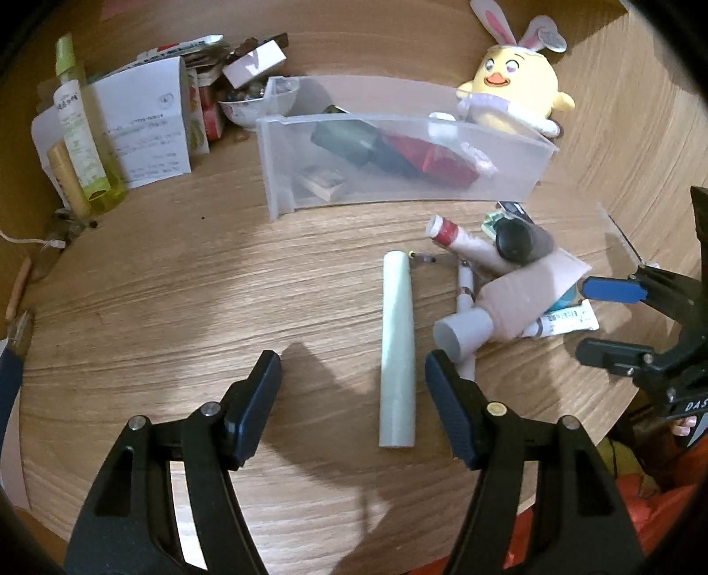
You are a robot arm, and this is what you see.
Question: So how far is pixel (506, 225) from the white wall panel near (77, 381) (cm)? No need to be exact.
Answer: not in view

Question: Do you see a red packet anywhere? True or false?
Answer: true

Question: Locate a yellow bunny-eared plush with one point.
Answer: (513, 84)

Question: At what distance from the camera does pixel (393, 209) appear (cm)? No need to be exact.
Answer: approximately 21 cm

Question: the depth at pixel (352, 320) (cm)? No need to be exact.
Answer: approximately 15 cm

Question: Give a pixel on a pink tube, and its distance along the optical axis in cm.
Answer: (522, 297), 13 cm

